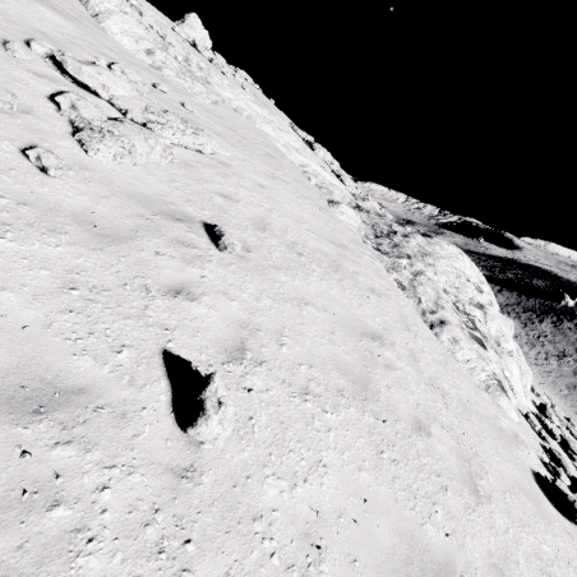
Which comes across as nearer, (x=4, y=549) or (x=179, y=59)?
(x=4, y=549)

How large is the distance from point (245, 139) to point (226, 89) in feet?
22.2

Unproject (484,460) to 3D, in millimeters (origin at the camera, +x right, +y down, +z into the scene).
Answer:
(3541, 3039, 7413)

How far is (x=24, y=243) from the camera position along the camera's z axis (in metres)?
4.73

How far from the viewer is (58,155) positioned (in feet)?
21.2

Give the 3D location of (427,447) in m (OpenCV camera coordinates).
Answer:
(2.12, 2.37, 6.31)

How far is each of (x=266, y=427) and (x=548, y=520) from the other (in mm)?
6094

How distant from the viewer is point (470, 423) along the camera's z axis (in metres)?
8.25

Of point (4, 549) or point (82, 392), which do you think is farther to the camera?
point (82, 392)

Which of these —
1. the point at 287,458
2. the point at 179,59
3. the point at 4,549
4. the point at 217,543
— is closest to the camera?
the point at 4,549

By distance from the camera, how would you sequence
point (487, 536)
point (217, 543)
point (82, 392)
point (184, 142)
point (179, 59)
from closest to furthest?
point (217, 543) < point (82, 392) < point (487, 536) < point (184, 142) < point (179, 59)

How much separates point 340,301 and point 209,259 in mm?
3018

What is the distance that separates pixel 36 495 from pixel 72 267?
2.54m

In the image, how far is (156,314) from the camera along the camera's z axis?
507cm

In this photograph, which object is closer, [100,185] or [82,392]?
[82,392]

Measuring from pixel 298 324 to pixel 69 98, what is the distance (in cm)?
601

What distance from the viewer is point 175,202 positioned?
24.8ft

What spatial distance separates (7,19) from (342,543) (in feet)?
40.3

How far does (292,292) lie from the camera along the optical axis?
7556mm

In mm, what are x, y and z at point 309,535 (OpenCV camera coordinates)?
(219, 2257, 4047)

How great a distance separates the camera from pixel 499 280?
76.6m

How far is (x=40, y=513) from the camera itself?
302 centimetres

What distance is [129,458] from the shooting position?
11.9 ft
